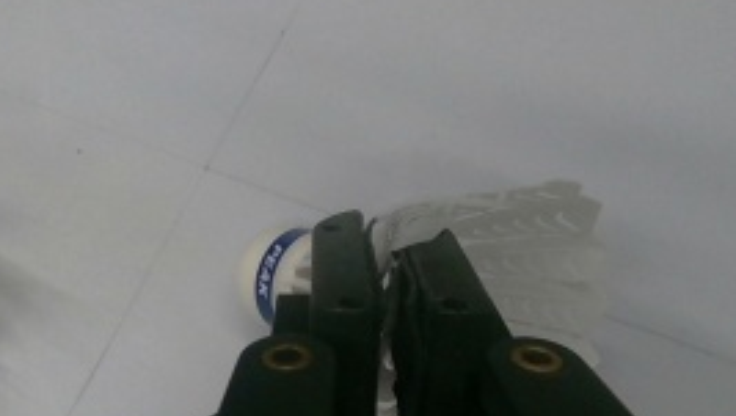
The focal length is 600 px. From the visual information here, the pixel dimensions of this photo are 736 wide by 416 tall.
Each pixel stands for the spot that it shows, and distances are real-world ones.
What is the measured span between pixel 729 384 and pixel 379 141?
0.341ft

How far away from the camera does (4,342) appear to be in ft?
0.536

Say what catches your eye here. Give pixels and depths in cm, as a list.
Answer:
- white feathered shuttlecock (497,243): 13.7 cm

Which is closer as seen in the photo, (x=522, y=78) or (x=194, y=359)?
(x=194, y=359)

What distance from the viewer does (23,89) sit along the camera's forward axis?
201 millimetres

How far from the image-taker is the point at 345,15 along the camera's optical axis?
19.4cm

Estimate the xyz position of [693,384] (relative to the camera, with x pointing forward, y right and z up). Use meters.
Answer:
(0.137, 0.073, -0.040)

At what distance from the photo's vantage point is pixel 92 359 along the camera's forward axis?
0.518 feet

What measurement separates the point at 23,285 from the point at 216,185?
65mm

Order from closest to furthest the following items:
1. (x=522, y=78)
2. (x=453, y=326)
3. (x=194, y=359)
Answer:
(x=453, y=326), (x=194, y=359), (x=522, y=78)

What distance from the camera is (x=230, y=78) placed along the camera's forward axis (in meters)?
0.190

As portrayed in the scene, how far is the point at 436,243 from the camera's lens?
103mm

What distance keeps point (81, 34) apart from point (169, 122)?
0.055 meters

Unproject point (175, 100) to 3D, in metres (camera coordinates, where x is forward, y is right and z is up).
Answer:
(0.190, -0.062, 0.034)

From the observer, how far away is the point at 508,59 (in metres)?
0.179

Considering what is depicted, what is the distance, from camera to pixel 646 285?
0.147 meters

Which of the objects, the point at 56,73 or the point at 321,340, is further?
the point at 56,73

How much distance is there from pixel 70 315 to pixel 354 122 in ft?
0.324
